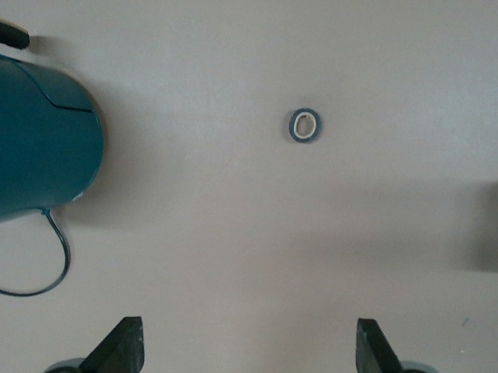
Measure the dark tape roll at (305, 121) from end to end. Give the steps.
True span ≈ 5.5 cm
Opposite edges: (305, 107), (305, 142)
Apparent span = 142 - 107 = 35 px
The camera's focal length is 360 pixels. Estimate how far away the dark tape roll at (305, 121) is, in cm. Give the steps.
Depth = focal length × true span / apparent span = 360 × 5.5 / 35 = 56.6 cm
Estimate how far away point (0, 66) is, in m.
0.429
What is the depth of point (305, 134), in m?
0.593
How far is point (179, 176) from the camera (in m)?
0.609
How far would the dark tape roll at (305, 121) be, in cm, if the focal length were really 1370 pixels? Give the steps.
Depth = focal length × true span / apparent span = 1370 × 5.5 / 35 = 215.3 cm
